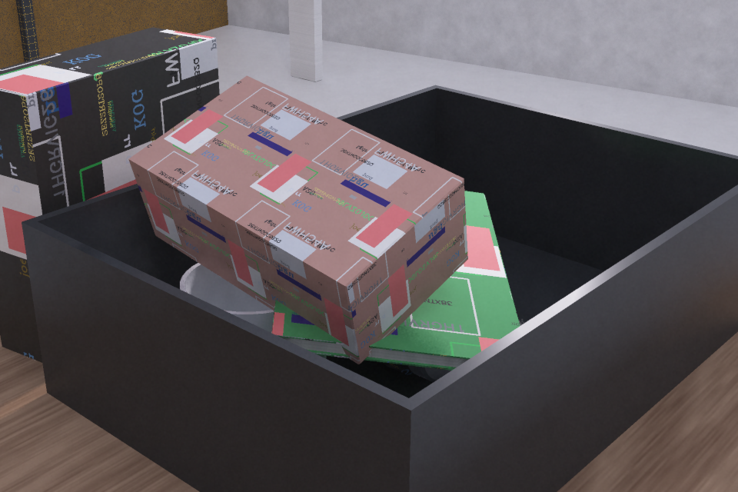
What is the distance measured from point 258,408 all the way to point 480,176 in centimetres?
42.1

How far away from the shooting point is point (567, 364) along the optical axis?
0.537 metres

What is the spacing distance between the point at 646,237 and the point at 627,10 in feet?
9.443

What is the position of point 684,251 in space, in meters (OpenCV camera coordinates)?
(0.190, 0.003, 0.617)

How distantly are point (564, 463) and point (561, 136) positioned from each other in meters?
0.318

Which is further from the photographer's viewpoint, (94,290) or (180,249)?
(180,249)

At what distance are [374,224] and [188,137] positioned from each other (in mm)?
140

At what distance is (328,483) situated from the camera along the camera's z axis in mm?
488

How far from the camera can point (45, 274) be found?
0.613m

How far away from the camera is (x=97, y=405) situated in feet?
2.038

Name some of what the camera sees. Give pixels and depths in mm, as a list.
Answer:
- box [305, 211]: 551 mm

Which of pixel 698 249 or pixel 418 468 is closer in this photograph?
pixel 418 468

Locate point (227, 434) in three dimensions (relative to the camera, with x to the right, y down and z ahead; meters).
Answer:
(-0.074, 0.098, 0.534)

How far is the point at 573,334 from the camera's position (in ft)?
1.746

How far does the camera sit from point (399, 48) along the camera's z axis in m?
4.025

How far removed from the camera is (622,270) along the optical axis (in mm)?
556

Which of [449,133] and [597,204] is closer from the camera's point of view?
[597,204]

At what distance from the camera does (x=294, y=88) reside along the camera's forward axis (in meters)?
3.573
